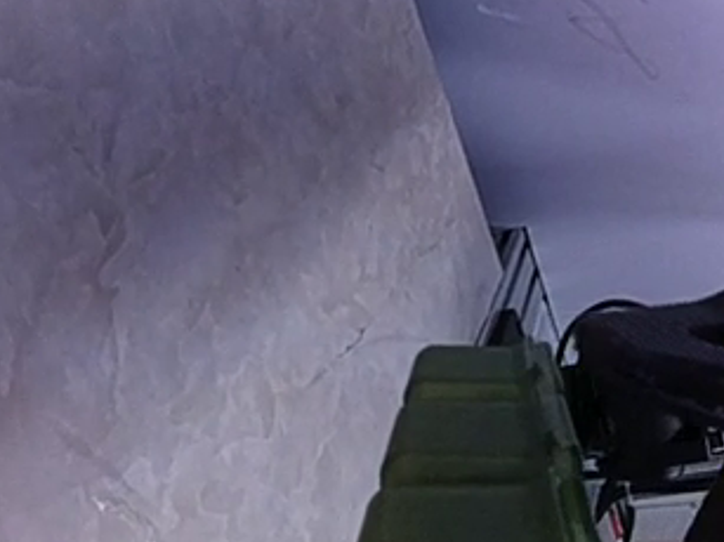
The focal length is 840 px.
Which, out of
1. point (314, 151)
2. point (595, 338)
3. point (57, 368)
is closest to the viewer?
point (595, 338)

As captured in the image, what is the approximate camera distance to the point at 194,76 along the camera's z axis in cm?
32.7

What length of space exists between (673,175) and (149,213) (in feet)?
1.66

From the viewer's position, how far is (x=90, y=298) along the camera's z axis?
25.8cm

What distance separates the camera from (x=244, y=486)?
31.3cm

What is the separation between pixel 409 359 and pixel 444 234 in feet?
0.38

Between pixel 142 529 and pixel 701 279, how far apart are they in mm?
590

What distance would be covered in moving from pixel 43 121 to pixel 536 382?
0.20 metres

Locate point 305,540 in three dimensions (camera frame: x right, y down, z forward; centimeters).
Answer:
(-2.5, 11.4, 34.1)

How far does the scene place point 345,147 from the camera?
0.44 m

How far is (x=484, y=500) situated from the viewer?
0.272ft

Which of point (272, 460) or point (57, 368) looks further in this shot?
point (272, 460)

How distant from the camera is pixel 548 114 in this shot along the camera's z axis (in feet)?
2.20

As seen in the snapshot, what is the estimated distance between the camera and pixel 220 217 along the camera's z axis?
329 mm

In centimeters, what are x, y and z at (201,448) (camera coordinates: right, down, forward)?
(-5.8, 6.4, 29.5)

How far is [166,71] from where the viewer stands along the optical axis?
12.23 inches

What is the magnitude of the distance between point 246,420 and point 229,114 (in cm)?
12.7

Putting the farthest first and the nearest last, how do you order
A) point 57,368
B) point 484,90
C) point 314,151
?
point 484,90 → point 314,151 → point 57,368

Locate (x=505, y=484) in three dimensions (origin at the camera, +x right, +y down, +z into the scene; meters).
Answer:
(0.015, 0.023, 0.086)

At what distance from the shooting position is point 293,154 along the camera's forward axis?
389 mm

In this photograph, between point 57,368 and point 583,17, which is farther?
point 583,17

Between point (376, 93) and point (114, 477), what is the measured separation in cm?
30.5

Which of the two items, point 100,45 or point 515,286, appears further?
point 515,286
